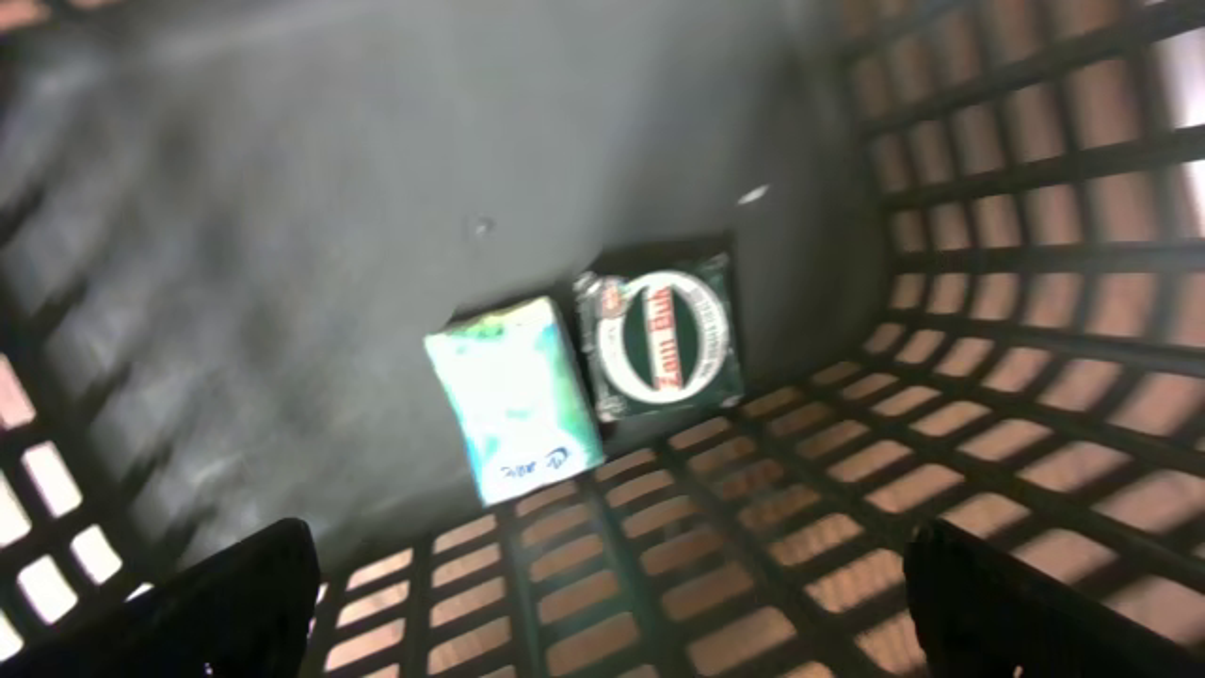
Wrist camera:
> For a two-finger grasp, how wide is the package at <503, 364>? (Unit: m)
My estimate is 0.050 m.
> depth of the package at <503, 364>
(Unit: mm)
Close to 242 mm.
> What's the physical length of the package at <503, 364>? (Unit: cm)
About 7.3 cm.
